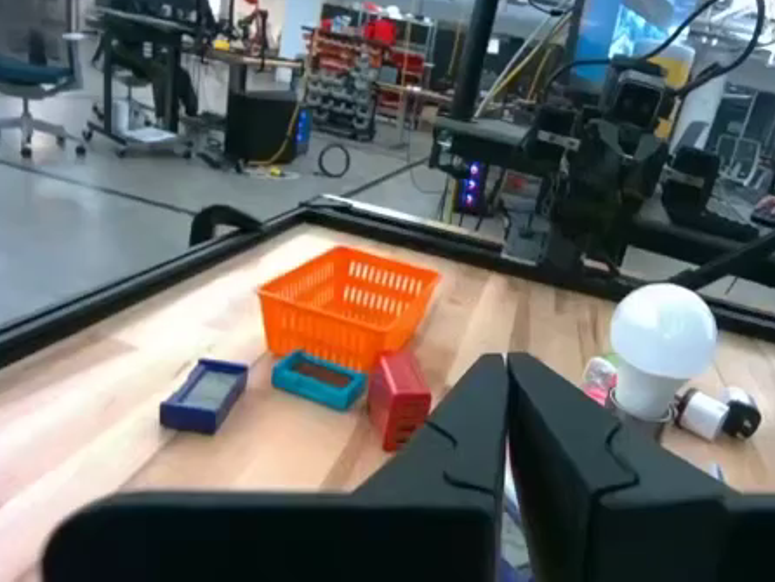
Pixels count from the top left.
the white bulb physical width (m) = 0.053
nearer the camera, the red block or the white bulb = white bulb
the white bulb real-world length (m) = 0.076
